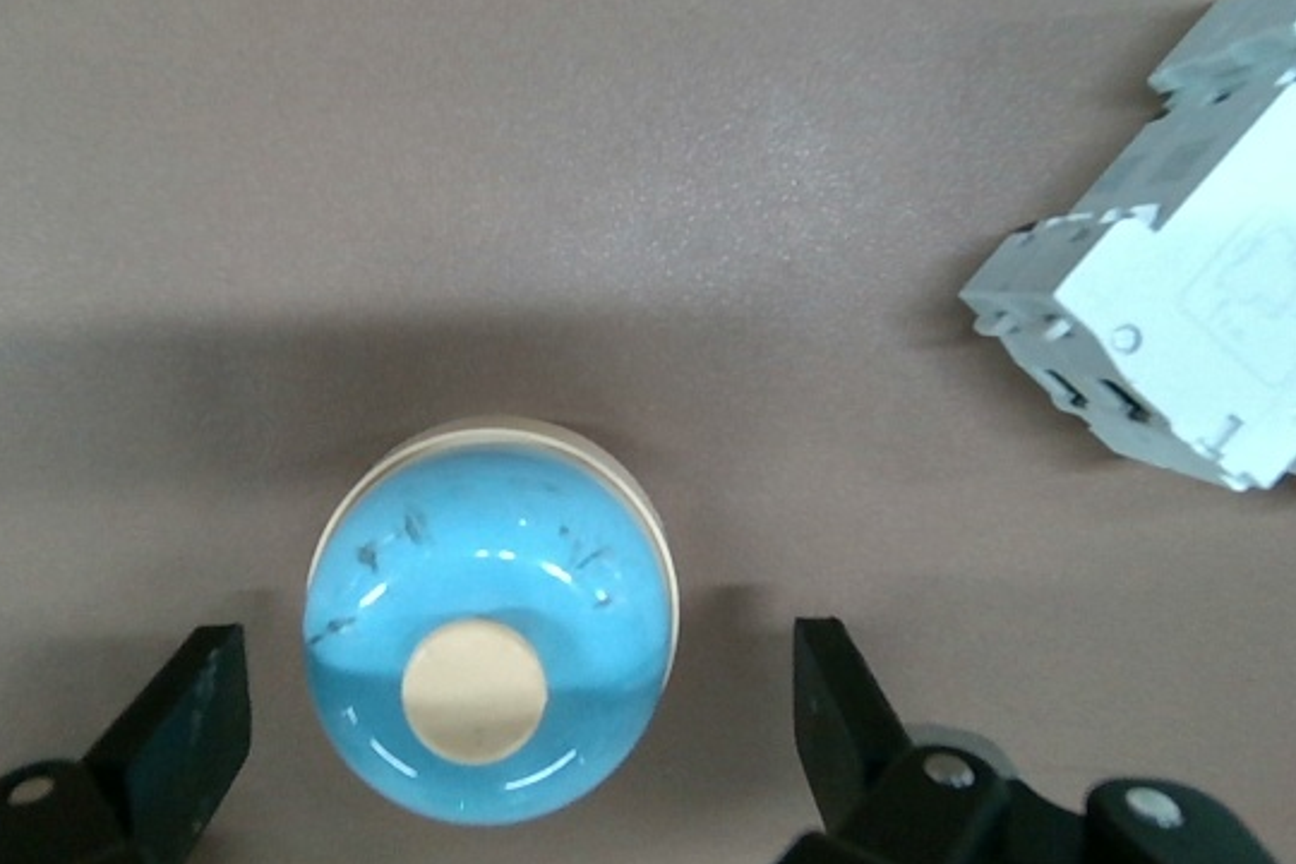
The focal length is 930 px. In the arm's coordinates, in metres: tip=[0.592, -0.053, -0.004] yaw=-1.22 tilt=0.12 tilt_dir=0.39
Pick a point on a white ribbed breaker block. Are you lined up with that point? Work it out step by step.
White ribbed breaker block: at (1189, 322)
Spot straight below the gripper: (520, 639)
Error right in the picture ≈ 0.099 m
Error up in the picture ≈ 0.055 m
Picture right, in the arm's axes = (cos(yaw), sin(yaw)) = (cos(-1.22), sin(-1.22)) = (0.344, -0.939)
Picture up, in the arm's axes = (-sin(yaw), cos(yaw)) = (0.939, 0.344)
Move = error right × picture right + error up × picture up = 0.099 × (0.344, -0.939) + 0.055 × (0.939, 0.344) = (0.086, -0.074) m
New position = tip + move = (0.592, -0.053) + (0.086, -0.074) = (0.678, -0.127) m
Distance to move = √(0.086² + (-0.074)²) = 0.113 m
Lined up (within 0.02 m)? 0.113 ≥ 0.02, so no
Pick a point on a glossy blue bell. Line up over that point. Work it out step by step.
Glossy blue bell: at (488, 651)
Spot straight below the gripper: (520, 639)
Error right in the picture ≈ -0.002 m
Error up in the picture ≈ 0.012 m
Picture right, in the arm's axes = (cos(yaw), sin(yaw)) = (cos(-1.22), sin(-1.22)) = (0.344, -0.939)
Picture up, in the arm's axes = (-sin(yaw), cos(yaw)) = (0.939, 0.344)
Move = error right × picture right + error up × picture up = -0.002 × (0.344, -0.939) + 0.012 × (0.939, 0.344) = (0.011, 0.006) m
New position = tip + move = (0.592, -0.053) + (0.011, 0.006) = (0.603, -0.047) m
Distance to move = √(0.011² + 0.006²) = 0.013 m
Already lined up (within 0.02 m)? 0.013 < 0.02, so yes
